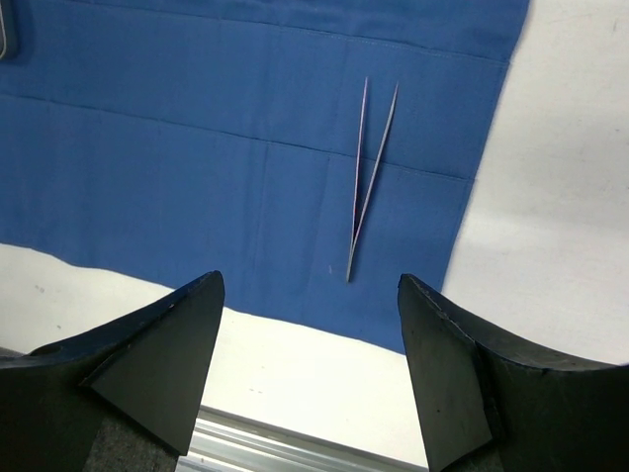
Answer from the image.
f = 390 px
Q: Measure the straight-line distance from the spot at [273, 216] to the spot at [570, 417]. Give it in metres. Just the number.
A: 0.230
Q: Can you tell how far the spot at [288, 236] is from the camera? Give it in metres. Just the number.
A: 0.270
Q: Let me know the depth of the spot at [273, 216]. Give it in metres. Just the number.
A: 0.268
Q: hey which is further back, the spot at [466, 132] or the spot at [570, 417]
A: spot at [466, 132]
